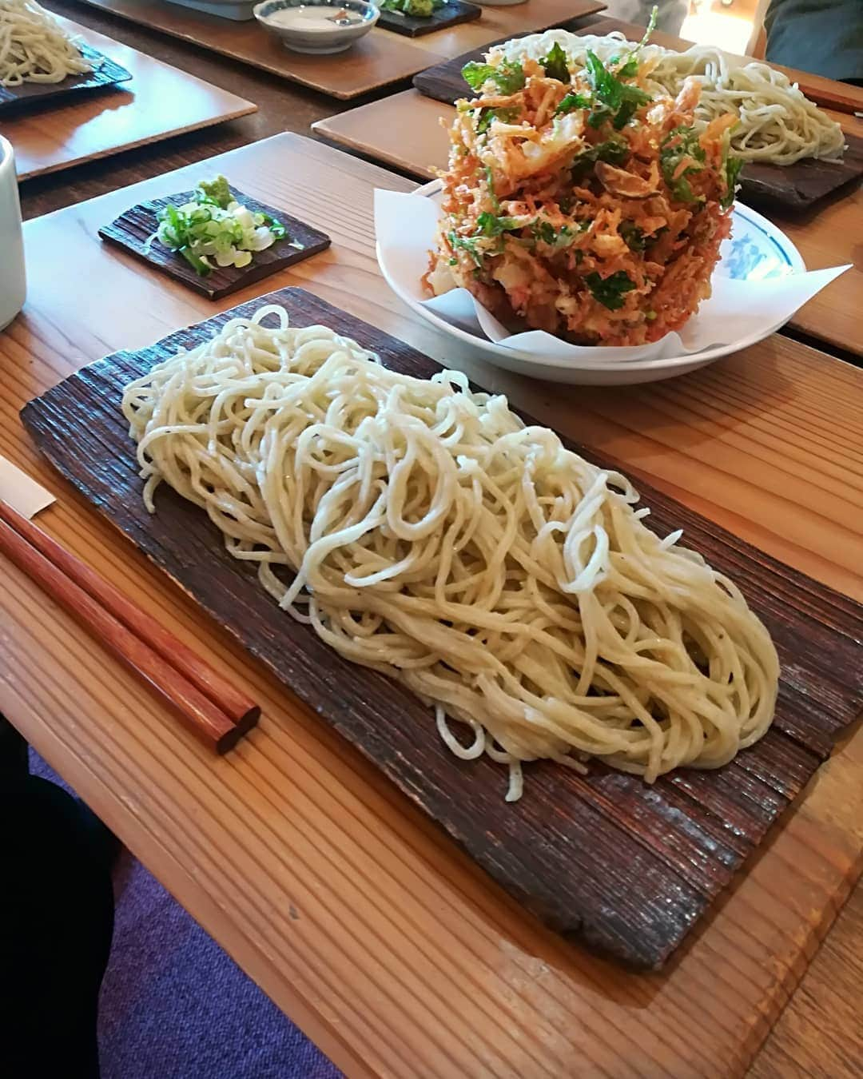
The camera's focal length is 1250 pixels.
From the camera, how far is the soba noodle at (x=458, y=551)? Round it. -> 0.44 meters
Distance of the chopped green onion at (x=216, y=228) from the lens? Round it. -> 0.61 meters
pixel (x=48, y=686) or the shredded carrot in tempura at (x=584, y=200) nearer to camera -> pixel (x=48, y=686)
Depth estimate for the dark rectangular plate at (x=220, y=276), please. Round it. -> 0.60 meters
